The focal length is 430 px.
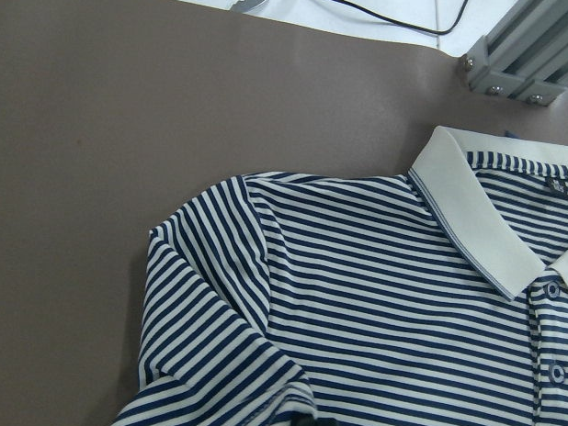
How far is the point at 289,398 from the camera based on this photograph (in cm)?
17.1

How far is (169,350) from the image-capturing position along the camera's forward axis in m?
0.195

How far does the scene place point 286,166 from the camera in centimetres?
26.7

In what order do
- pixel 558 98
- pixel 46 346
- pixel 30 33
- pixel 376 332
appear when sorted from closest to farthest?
1. pixel 46 346
2. pixel 376 332
3. pixel 30 33
4. pixel 558 98

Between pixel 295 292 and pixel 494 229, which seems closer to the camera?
pixel 295 292

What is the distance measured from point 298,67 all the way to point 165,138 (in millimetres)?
103

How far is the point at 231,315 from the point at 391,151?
15.8 cm

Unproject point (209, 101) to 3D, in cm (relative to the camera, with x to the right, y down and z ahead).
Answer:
(-4.7, -7.1, 27.0)

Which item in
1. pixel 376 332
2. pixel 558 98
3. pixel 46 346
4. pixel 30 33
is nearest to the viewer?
pixel 46 346

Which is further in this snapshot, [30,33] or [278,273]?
[30,33]

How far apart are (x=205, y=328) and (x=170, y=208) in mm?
79

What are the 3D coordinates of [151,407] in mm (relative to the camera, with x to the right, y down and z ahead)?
(-57, 83, 183)

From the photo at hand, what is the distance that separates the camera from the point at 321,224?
256 millimetres

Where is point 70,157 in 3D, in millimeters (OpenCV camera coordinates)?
(-121, -32, 243)

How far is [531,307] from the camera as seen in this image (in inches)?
10.39

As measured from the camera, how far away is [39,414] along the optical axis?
20.1 centimetres

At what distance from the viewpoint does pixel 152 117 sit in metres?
0.260

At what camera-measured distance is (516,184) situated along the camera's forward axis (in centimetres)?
28.8

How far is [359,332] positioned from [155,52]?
0.701 ft

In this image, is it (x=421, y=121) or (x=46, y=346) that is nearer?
(x=46, y=346)

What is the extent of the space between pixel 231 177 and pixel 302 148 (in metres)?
0.051

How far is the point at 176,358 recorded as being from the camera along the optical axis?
0.630 ft

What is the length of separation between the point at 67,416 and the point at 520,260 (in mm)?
269
